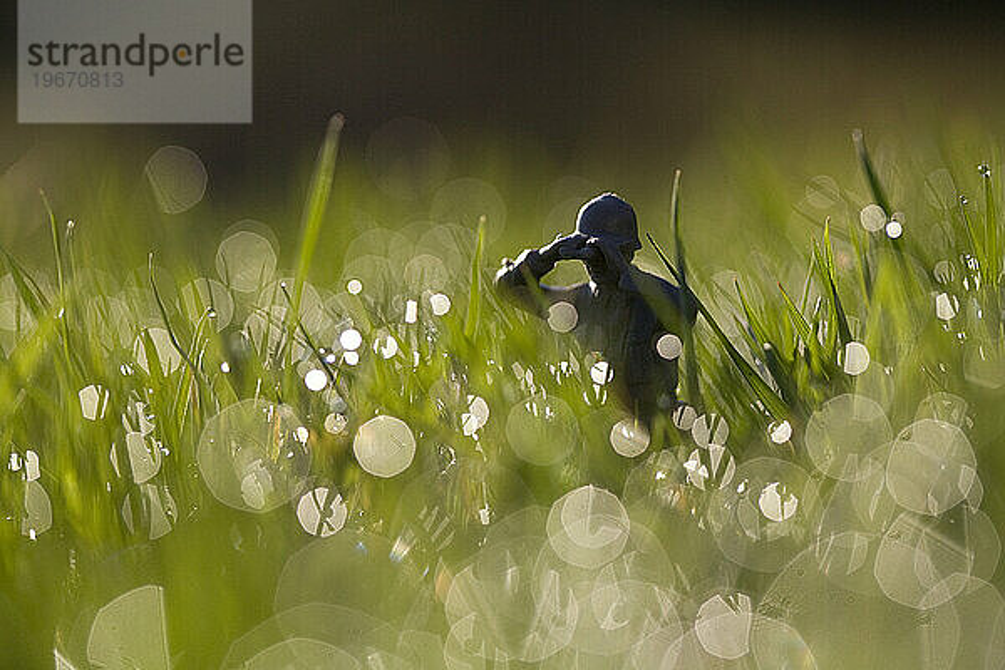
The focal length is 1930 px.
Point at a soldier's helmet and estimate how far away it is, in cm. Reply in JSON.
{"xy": [608, 220], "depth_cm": 21.2}
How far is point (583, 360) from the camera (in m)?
0.209
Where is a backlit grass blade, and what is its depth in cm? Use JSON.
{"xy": [689, 307], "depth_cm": 20.2}
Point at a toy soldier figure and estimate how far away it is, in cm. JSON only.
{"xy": [608, 302], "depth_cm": 20.9}
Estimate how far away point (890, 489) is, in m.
0.169
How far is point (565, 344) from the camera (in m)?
0.214
